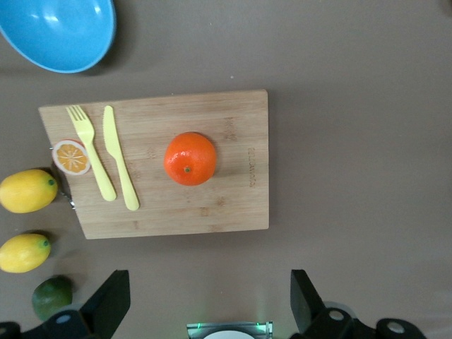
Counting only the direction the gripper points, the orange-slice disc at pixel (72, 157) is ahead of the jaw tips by 25.9 centimeters.
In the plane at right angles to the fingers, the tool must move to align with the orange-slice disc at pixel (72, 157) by 22.9 centimeters to the left and 6.3 centimeters up.
